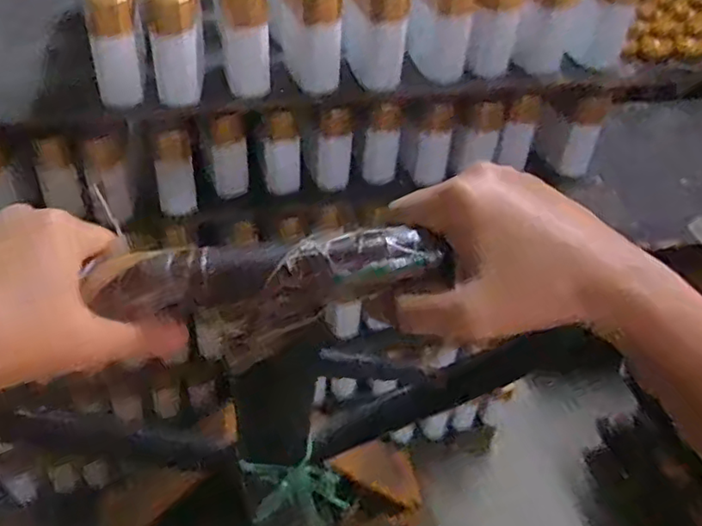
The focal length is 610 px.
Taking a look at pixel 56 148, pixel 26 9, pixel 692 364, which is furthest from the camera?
pixel 26 9

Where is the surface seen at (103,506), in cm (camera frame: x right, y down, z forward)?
(-48.7, 47.6, 120.1)

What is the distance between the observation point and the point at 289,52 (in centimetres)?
77.9

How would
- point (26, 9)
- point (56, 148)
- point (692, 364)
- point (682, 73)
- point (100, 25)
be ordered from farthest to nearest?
point (682, 73), point (26, 9), point (56, 148), point (100, 25), point (692, 364)

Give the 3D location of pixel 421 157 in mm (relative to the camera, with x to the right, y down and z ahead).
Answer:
(100, -155, 896)

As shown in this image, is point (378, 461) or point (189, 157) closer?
point (189, 157)

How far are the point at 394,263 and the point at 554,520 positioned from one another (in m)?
1.22

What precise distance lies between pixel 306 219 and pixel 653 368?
70.0 centimetres

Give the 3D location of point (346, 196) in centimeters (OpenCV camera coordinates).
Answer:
(-0.9, -10.1, 92.3)

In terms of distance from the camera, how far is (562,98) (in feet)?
2.89

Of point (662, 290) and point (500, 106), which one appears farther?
point (500, 106)

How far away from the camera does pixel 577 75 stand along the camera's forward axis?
864mm

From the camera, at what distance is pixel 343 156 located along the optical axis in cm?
87.8

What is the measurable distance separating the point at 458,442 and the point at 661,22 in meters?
1.50

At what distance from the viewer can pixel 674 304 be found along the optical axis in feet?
0.88

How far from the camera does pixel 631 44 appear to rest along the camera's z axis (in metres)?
2.10

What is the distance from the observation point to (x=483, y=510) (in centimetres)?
133.2

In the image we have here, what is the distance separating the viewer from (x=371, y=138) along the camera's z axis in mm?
861

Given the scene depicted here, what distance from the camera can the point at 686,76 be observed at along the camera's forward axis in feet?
6.78

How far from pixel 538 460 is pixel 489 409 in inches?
5.24

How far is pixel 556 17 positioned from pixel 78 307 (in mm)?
749

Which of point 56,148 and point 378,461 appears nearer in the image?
point 56,148

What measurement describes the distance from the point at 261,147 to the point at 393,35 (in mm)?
244
